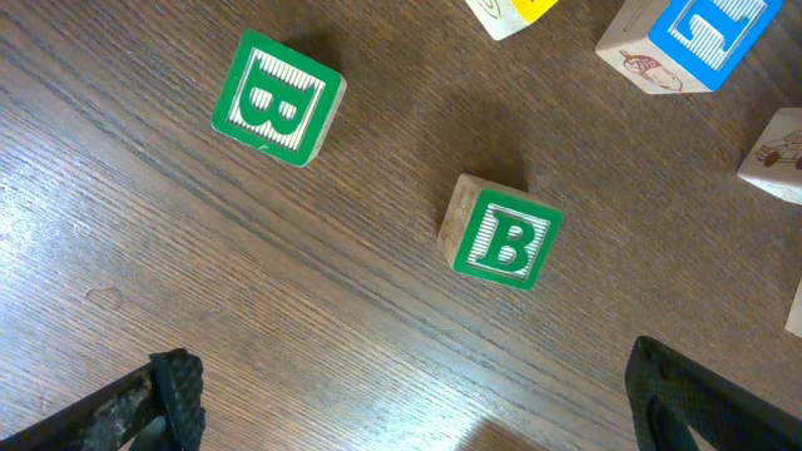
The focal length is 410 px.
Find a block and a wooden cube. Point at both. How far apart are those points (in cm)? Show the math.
Block: at (282, 89), depth ≈ 11.7 cm
Wooden cube: at (503, 18), depth ≈ 12.9 cm
Offset across the image ≈ 7.2 cm
Depth offset = 12.9 − 11.7 = 1.2 cm
Straight-line distance = √(offset across the image² + depth offset²) = √(7.2² + 1.2²) = 7.3 cm
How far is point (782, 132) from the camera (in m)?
0.155
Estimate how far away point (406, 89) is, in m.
0.148
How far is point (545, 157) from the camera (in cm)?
15.9
